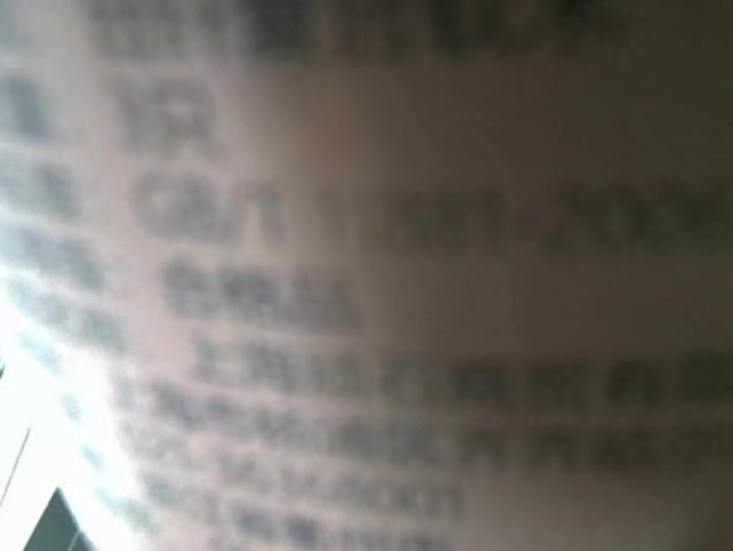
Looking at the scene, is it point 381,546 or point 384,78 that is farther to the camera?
point 381,546

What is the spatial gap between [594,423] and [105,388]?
51 millimetres

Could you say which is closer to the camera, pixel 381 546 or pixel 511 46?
pixel 511 46

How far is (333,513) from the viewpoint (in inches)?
2.98

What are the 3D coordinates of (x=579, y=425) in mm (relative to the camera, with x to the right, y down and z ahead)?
(20, 14, 65)

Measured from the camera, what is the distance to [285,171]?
0.061 m

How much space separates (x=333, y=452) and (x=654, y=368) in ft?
0.105

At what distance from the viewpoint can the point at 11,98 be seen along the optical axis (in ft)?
0.218

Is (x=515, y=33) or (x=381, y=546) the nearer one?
(x=515, y=33)

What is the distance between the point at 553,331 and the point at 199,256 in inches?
1.28

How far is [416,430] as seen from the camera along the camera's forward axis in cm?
6.8

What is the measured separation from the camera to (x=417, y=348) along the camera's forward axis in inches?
2.56

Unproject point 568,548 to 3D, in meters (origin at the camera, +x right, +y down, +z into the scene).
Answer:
(0.020, 0.027, 0.071)

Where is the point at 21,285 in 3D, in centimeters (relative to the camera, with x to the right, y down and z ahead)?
(-3.5, 0.1, 7.7)

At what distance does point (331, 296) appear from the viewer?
0.215 feet

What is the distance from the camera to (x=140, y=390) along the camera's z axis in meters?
0.077

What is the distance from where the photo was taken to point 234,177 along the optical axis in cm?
6.2

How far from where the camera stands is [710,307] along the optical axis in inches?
2.32

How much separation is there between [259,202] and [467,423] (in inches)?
1.08

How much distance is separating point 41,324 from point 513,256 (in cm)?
5.1
